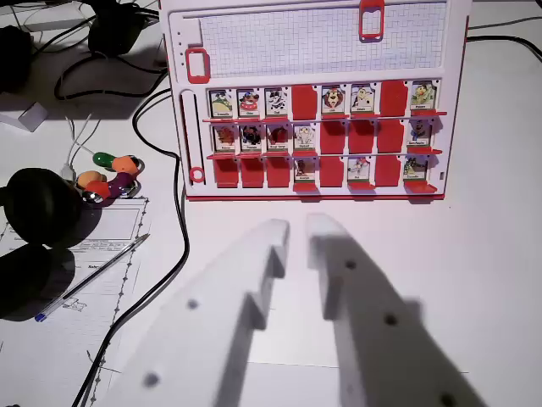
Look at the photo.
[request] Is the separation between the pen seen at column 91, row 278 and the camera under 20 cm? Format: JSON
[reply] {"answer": false}
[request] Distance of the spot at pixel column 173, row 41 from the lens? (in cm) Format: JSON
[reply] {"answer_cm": 31.4}
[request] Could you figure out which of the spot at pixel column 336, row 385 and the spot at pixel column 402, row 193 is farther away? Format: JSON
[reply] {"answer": "spot at pixel column 402, row 193"}
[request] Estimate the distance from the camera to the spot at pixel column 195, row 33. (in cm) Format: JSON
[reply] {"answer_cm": 31.0}
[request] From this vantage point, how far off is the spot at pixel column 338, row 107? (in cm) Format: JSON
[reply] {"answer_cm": 32.4}
